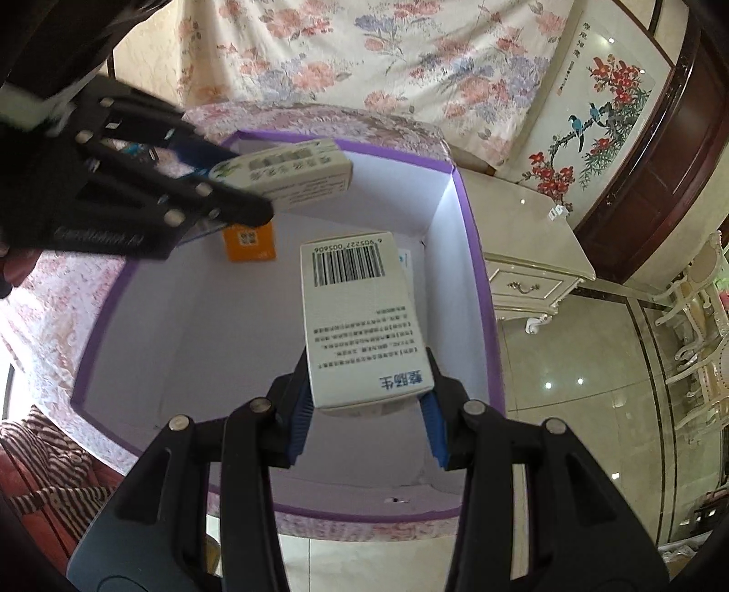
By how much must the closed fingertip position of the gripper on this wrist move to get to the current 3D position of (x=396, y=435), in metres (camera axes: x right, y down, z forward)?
(0.022, 0.089, 0.079)

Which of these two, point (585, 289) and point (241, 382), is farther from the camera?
point (585, 289)

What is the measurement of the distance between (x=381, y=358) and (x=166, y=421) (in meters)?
0.216

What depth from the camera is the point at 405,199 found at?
11.96 inches

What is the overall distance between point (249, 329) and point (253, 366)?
0.037 meters

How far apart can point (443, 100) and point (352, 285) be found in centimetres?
90.4

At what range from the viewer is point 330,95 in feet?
2.446

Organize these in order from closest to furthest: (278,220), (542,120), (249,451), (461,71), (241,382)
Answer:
1. (249,451)
2. (241,382)
3. (278,220)
4. (461,71)
5. (542,120)

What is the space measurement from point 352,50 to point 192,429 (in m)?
0.916

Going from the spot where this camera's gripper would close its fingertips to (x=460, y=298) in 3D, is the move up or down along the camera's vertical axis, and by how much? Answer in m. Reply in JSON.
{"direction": "up", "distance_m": 0.025}

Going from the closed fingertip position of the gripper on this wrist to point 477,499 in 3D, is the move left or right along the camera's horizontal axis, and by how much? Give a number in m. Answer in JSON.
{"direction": "right", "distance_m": 0.023}

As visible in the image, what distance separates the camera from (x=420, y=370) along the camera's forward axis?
86 mm

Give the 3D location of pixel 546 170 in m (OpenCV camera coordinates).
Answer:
(0.755, -0.483, 0.948)

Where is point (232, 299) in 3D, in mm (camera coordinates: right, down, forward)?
(-135, 16, 254)

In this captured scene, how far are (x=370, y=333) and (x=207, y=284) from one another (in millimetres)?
235

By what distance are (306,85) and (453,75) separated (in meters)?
0.461

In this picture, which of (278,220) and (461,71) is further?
(461,71)

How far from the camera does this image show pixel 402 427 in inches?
8.37

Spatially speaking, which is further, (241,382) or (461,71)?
(461,71)

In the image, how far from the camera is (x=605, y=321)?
132.3 centimetres

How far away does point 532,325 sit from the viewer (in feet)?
3.612

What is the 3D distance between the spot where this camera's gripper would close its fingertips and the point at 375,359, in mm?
44

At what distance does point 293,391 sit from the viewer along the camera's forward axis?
86 mm

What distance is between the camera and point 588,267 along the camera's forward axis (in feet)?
2.598

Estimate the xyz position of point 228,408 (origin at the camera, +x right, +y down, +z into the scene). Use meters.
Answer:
(-0.117, 0.104, 0.196)

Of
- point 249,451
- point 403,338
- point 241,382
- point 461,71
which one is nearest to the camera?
point 249,451

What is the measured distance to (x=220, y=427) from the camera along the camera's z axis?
6.8 centimetres
